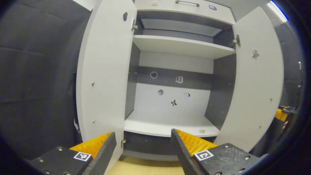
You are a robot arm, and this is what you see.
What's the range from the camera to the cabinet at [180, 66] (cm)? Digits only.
63.3
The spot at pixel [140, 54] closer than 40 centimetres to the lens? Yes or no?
no
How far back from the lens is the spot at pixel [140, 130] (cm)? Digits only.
45.6
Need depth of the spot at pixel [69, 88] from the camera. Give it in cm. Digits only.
78.8
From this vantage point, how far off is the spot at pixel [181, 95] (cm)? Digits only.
67.5
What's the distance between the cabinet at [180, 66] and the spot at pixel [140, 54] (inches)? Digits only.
10.2
